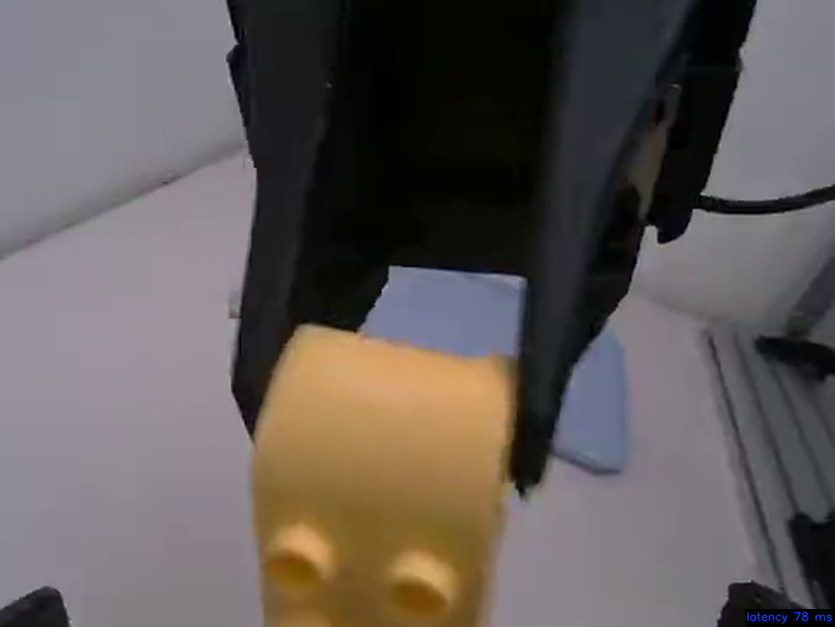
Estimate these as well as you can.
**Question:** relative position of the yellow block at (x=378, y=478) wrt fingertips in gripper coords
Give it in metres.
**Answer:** Left: 0.002 m / up: 0.028 m / back: 0.005 m

